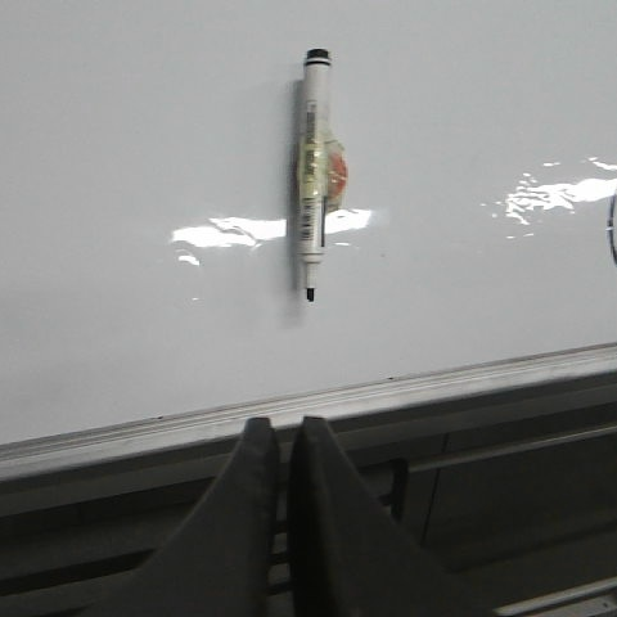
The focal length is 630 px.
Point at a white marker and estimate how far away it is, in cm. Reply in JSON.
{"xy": [314, 161], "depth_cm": 34.4}
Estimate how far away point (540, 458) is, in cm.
52.1
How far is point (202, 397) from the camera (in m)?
0.36
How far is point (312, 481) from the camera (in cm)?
8.9
